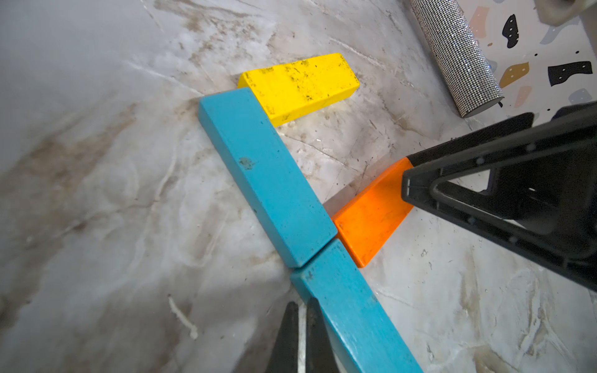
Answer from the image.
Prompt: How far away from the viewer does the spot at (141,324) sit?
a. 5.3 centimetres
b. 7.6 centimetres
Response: b

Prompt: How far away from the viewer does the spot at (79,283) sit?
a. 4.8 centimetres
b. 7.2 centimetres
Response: b

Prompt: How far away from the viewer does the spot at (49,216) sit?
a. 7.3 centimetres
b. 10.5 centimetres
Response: a

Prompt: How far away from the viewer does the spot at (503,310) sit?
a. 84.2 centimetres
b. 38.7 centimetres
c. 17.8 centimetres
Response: c

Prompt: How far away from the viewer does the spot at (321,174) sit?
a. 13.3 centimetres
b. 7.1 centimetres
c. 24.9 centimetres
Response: a

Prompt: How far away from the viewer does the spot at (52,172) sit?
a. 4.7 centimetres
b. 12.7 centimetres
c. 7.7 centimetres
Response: c

